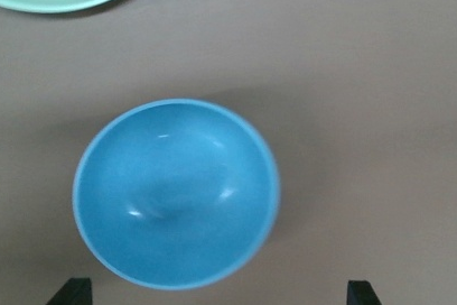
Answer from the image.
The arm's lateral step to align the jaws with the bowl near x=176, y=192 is 4.5 centimeters left.
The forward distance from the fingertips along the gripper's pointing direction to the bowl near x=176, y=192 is 16.8 centimeters.
